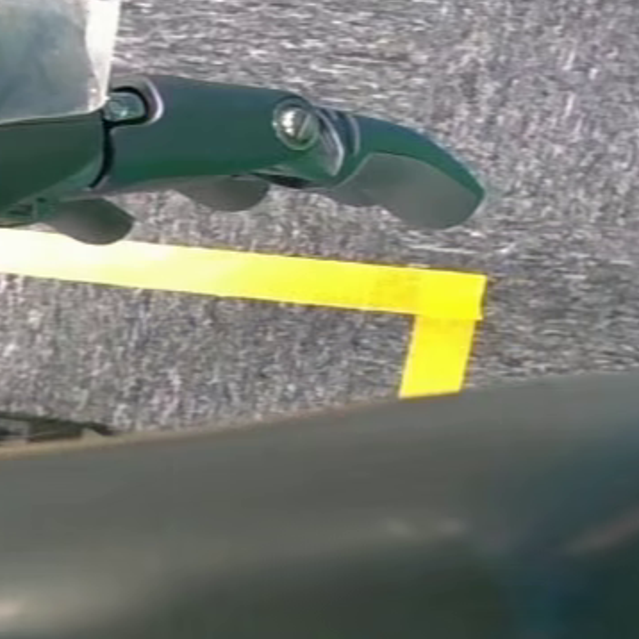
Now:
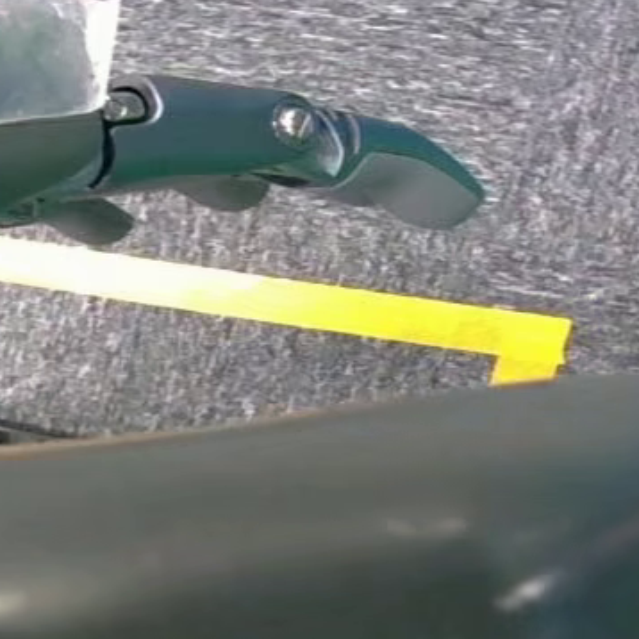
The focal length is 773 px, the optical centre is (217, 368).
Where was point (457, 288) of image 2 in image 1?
[370, 249]
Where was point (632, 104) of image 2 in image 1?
[530, 53]
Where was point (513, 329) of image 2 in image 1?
[429, 287]
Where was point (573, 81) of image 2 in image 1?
[469, 32]
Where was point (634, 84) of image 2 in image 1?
[530, 33]
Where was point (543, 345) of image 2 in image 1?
[460, 302]
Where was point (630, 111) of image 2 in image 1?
[528, 61]
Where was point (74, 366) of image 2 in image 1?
out of view
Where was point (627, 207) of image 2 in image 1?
[532, 160]
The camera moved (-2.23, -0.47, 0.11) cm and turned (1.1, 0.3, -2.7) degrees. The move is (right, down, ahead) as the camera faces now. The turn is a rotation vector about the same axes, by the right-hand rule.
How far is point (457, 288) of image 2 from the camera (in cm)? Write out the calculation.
Match in image 1: (370, 249)
Lens distortion: small
With the camera's turn undone = (370, 249) rotated by (-1.1, -0.3, 2.7) degrees = (370, 271)
Shift in x = 370 − 457 = -87 px
Pixels from centre = 370 − 217 = 153 px
Depth = (focal length × move right − pixels from centre × move ahead) / shift = (773 × (-2.23) − 153 × 0.11) / (-87) = (-1723.79 − 16.83) / (-87) = -1740.62 / (-87) = 20.0 cm
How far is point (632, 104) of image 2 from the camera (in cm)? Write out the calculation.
Match in image 1: (530, 53)
Lens distortion: small
With the camera's turn undone = (530, 53) rotated by (-1.1, -0.3, 2.7) degrees = (537, 86)
Shift in x = 537 − 632 = -95 px
Pixels from centre = 537 − 217 = 320 px
Depth = (focal length × move right − pixels from centre × move ahead) / shift = (773 × (-2.23) − 320 × 0.11) / (-95) = (-1723.79 − 35.2) / (-95) = -1758.99 / (-95) = 18.5 cm
